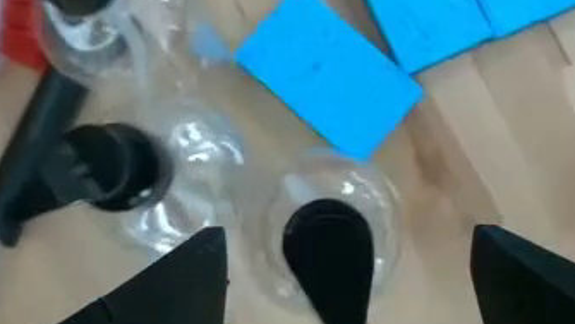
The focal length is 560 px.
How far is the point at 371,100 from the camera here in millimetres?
341

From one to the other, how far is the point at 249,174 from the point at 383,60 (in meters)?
0.11

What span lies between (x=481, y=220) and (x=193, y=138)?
0.654 feet

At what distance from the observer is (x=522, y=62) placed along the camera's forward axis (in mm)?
352

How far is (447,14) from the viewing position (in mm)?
343

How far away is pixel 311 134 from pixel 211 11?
103mm

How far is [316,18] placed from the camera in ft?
1.13

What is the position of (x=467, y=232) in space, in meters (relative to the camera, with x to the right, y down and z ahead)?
(0.114, 0.044, 0.346)

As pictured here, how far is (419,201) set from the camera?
349 mm

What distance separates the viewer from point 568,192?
1.133 ft

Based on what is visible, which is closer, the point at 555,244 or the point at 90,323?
the point at 90,323

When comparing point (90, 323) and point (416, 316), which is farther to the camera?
point (416, 316)

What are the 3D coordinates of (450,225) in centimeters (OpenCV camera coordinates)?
(10.3, 4.0, 34.7)

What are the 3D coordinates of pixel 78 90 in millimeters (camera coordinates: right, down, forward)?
(-129, -44, 350)

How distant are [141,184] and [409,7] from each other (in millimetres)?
228

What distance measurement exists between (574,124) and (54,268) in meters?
0.34

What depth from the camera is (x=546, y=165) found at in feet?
1.14

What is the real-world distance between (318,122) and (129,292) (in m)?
0.27

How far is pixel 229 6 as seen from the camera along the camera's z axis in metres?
0.36

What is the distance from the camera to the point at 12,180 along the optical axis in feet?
1.12
